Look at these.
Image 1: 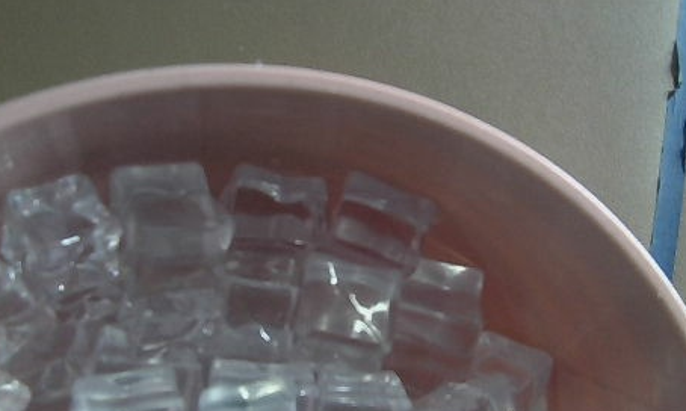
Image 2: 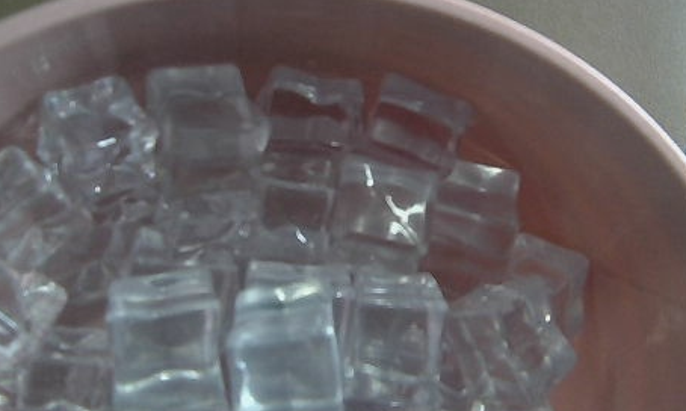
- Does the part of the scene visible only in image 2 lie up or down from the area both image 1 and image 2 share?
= down
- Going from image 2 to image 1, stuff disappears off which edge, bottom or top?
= bottom
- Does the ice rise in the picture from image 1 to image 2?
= yes
